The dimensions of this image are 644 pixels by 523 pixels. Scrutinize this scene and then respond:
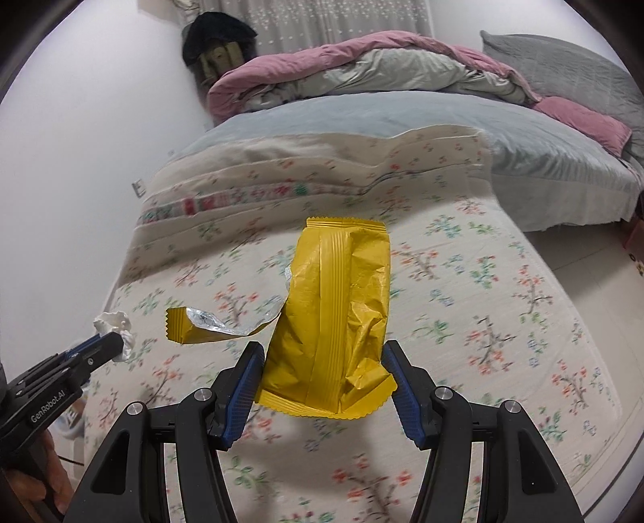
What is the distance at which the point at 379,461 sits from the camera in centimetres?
13.8

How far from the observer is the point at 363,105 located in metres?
0.505

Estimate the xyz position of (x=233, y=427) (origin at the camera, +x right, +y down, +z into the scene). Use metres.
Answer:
(-0.028, 0.046, 0.065)

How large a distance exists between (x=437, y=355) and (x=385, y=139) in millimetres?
237

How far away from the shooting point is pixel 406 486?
0.122 m

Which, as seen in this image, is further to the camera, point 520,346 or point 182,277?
point 182,277

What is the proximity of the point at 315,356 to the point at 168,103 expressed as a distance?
2.041 m

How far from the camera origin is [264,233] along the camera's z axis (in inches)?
12.69

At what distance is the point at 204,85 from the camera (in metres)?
1.614

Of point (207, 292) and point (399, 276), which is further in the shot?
point (207, 292)

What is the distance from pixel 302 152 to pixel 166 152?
1507 millimetres

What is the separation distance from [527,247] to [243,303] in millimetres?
357

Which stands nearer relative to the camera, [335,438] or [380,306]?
[380,306]

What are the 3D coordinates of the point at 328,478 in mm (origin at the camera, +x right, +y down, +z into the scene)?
(4, 137, 135)

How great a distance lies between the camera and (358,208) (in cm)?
32.8

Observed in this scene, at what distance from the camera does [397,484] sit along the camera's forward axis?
124 mm

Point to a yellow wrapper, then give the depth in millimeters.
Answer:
(338,318), 109 millimeters

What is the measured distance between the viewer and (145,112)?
92.3cm
